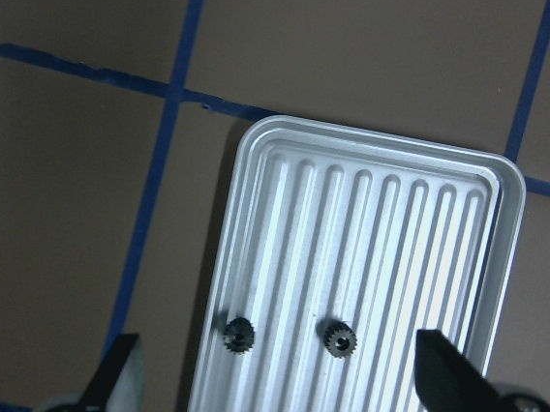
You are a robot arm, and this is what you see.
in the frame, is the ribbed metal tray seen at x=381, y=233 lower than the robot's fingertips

No.

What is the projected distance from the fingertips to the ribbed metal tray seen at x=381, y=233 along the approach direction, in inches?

6.0 in along the approach axis.

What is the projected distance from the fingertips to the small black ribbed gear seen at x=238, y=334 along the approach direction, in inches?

5.5 in along the approach axis.

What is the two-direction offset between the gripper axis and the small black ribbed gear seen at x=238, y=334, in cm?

The in-plane displacement from the gripper axis to the small black ribbed gear seen at x=238, y=334 amounts to 1.5 cm to the left and 6.0 cm down.

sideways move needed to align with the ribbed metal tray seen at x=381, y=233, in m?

0.084 m to the right to line up with the ribbed metal tray seen at x=381, y=233.

